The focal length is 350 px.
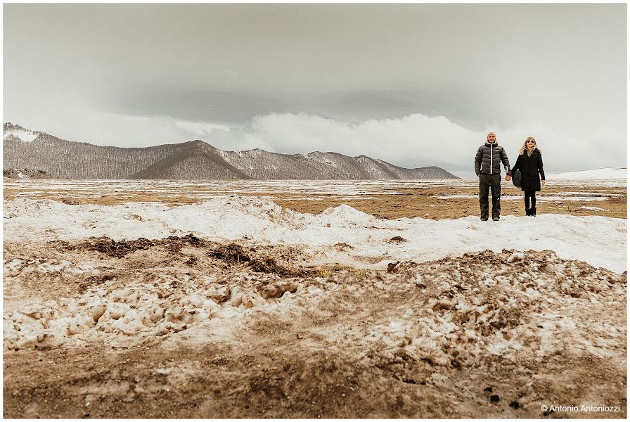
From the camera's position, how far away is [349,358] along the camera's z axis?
5.14 metres

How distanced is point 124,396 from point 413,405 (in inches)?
140

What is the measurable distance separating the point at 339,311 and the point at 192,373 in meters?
3.05

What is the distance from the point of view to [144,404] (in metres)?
4.21

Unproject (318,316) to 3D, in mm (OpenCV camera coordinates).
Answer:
(61, 2049, 6742)

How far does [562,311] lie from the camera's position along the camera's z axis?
6504 millimetres

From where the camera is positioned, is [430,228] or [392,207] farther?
[392,207]

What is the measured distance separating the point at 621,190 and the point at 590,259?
234ft

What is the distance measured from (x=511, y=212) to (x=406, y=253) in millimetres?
17069

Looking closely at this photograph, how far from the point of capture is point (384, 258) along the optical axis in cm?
1205

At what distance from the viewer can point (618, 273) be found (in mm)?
8617

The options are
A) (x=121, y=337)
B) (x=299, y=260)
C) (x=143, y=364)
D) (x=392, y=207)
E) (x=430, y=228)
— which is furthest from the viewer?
(x=392, y=207)

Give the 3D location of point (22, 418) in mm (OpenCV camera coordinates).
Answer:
(-3303, 2341, 3938)

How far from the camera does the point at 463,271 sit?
805 centimetres

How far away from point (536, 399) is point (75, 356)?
647 centimetres

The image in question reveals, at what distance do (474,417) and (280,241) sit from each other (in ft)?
37.3

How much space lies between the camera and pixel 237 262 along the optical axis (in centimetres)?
1134

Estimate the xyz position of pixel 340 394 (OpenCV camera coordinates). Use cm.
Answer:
(32, 229, 435)

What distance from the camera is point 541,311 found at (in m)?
6.46

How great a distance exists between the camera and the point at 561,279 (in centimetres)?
770

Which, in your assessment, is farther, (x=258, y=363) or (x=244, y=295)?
(x=244, y=295)

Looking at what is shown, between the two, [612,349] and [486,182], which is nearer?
[612,349]

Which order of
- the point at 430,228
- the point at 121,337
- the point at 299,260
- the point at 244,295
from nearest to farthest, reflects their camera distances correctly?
the point at 121,337, the point at 244,295, the point at 299,260, the point at 430,228
